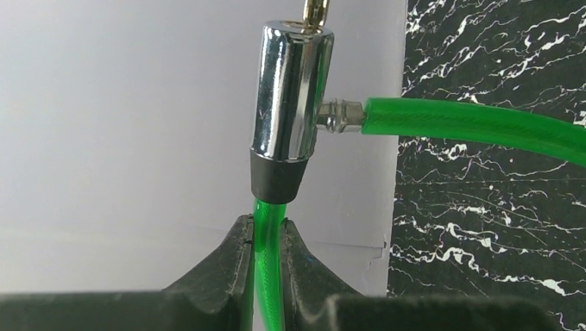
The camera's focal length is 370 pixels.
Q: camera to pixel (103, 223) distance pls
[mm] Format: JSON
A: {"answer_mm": 657}
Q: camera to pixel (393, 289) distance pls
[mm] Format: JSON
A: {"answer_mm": 754}
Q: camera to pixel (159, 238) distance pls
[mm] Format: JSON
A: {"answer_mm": 682}
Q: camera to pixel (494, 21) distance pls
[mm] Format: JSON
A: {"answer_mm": 592}
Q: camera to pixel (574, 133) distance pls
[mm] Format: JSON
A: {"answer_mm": 125}
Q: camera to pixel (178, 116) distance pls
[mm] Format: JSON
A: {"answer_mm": 702}
